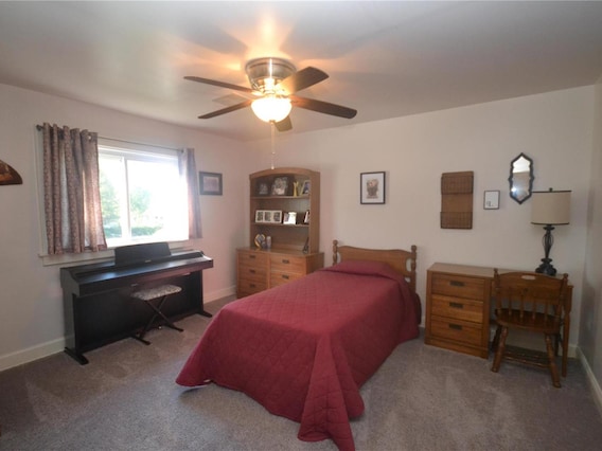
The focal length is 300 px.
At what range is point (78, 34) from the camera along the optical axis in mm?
1760

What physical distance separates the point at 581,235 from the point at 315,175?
273cm

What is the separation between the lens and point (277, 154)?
4.48m

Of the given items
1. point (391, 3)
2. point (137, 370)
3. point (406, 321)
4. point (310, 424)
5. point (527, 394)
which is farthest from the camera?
point (406, 321)

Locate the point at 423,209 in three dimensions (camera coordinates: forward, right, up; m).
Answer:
(3.33, 1.35, 0.18)

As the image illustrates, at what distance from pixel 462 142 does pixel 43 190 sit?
157 inches

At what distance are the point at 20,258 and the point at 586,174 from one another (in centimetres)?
493

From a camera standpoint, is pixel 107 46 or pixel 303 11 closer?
pixel 303 11

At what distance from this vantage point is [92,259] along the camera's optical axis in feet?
10.1

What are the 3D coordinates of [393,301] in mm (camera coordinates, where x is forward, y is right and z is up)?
(2873, 881, -719)

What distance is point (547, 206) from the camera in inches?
95.4

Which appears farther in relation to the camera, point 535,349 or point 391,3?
point 535,349

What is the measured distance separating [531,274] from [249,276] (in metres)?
3.22

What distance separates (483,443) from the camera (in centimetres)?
172

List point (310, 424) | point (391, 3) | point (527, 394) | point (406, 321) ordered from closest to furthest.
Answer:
point (391, 3), point (310, 424), point (527, 394), point (406, 321)

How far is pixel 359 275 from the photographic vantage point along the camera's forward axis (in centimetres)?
328

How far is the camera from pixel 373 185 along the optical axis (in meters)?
3.62

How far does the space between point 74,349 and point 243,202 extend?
2.76 m

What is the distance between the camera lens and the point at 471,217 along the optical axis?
120 inches

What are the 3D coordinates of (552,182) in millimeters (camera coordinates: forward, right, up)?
(2691, 2256, 385)

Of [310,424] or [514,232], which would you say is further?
[514,232]

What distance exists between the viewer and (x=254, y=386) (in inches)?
82.4

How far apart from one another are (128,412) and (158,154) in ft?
8.94
